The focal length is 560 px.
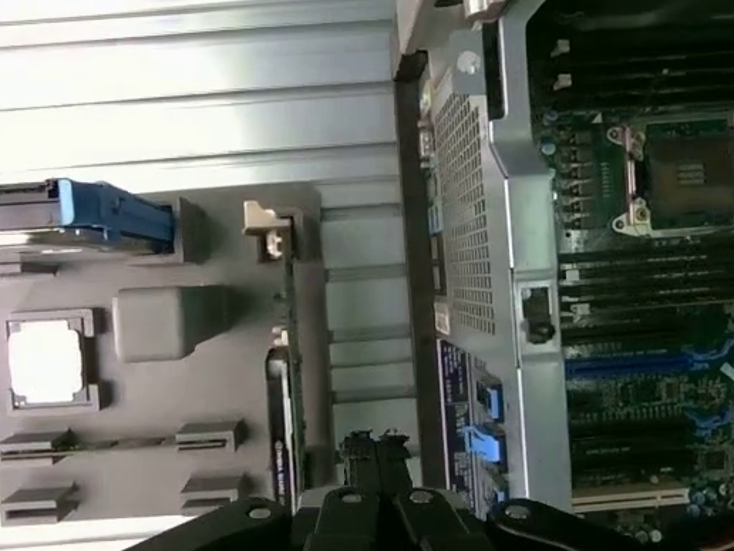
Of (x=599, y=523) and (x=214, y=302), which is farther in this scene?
(x=599, y=523)

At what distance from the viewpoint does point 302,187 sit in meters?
0.362

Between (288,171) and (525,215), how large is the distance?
0.660ft

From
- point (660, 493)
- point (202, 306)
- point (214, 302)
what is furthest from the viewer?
point (660, 493)

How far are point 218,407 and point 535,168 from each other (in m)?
0.252

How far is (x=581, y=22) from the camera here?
34.5 centimetres

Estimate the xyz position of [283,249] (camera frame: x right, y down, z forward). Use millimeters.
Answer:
(-42, -13, 279)

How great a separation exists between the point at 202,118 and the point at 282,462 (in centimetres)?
22.1

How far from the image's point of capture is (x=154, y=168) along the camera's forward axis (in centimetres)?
36.1

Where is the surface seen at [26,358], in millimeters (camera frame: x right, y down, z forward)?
(-212, 51, 335)

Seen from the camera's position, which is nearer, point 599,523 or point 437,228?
point 437,228

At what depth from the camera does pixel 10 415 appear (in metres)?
0.336

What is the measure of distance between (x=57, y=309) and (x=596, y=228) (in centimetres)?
34.5

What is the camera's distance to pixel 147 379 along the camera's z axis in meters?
0.354

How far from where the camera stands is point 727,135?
0.359m

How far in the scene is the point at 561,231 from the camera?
1.163ft

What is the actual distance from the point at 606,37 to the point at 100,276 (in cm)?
35.3

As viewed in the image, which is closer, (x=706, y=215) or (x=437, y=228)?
(x=437, y=228)

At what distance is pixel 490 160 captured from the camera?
214mm

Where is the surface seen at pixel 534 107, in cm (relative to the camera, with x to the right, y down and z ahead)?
(10.3, -10.4, 35.2)

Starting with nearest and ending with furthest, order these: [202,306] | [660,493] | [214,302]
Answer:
[202,306] → [214,302] → [660,493]

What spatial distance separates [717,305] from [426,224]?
0.630ft

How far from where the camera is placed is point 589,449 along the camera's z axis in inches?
14.01
